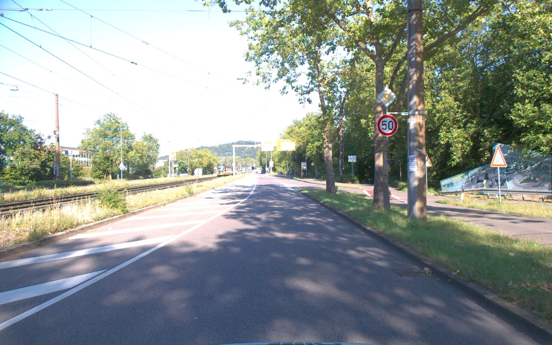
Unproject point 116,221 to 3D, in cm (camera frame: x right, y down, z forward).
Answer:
(-485, 147, 1369)

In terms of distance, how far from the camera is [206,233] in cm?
1168

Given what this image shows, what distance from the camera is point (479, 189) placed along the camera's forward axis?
33022 mm

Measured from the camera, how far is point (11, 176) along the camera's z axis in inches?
2899

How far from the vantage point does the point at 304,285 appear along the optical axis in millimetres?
6418

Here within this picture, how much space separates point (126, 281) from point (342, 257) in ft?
12.6

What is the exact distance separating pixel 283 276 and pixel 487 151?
1176 inches

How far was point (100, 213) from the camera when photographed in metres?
13.2

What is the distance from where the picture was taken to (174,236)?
35.9 feet

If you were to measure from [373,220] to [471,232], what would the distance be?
2.49 meters

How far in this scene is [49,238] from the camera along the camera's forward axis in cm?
957

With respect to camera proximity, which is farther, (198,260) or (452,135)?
(452,135)

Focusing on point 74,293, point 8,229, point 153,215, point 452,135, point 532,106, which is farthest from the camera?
point 452,135

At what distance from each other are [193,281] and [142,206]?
11.6m

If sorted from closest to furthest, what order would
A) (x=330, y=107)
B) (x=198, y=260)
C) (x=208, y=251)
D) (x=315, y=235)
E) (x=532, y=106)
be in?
(x=198, y=260), (x=208, y=251), (x=315, y=235), (x=330, y=107), (x=532, y=106)

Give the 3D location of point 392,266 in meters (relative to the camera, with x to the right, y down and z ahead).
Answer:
(1.86, 1.54, 7.76)

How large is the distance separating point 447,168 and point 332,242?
35.0m

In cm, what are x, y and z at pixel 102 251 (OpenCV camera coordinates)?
(-341, 148, 888)

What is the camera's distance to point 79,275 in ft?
22.5

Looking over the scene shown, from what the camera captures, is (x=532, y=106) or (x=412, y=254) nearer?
(x=412, y=254)

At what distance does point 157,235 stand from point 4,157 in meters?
77.2

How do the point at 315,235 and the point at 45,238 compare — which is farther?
the point at 315,235

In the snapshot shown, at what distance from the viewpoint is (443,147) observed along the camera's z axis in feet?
131
